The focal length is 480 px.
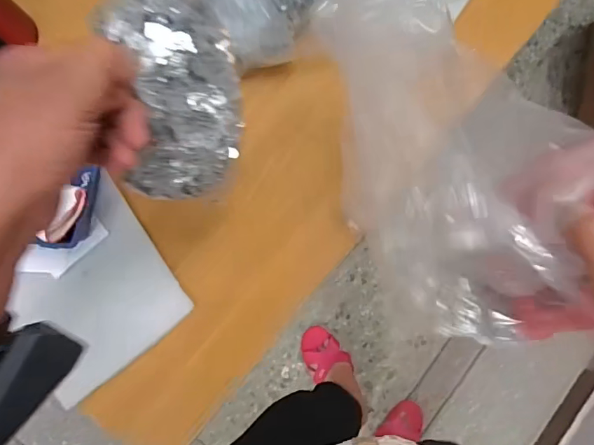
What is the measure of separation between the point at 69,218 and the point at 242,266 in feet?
0.674

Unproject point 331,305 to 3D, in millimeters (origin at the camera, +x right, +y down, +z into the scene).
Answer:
(100, 234, 1310)

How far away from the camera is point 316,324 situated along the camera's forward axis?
1.309 meters

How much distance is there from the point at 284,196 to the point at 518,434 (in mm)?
1054

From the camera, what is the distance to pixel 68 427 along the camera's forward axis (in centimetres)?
140.7

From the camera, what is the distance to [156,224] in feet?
1.990

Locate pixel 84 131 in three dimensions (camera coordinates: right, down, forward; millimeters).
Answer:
(-105, -44, 246)

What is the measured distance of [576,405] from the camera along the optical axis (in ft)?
3.768

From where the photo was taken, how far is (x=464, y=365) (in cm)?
127.1

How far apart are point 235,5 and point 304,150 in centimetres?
18.0

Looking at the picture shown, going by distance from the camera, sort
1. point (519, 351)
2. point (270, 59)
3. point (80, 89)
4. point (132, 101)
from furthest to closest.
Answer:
point (519, 351) > point (270, 59) > point (132, 101) > point (80, 89)

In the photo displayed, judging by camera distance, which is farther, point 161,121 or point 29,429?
point 29,429

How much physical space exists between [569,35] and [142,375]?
151.7 cm

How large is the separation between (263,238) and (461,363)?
90.6 cm

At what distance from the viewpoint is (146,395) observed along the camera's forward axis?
0.598 metres

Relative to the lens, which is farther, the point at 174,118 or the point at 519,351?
the point at 519,351

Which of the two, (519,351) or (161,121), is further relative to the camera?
(519,351)

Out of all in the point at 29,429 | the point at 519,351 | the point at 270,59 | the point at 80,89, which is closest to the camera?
the point at 80,89

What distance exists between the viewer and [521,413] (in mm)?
1226

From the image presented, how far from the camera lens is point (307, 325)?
4.291 feet

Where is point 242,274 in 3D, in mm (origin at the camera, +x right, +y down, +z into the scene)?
(-68, 69, 610)

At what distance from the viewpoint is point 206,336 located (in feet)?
1.968

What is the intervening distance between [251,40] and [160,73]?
0.307 meters
